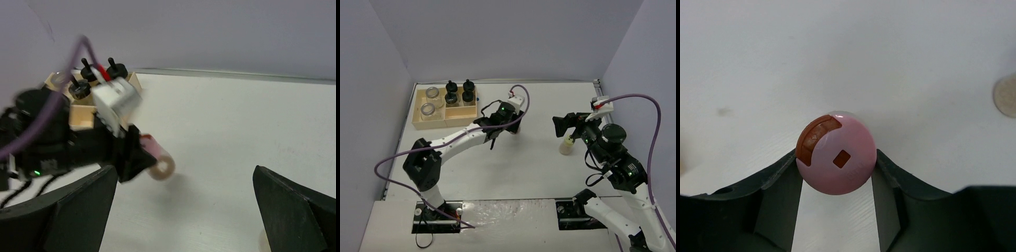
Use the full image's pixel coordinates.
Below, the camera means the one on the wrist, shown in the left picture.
Operator: Say the depth of the pink-capped bottle at (164, 158). In m, please. Leave out the unit.
Robot: 0.485
Operator: hmm, the pink-capped bottle at (164, 158)... left of my hand or right?
Robot: left
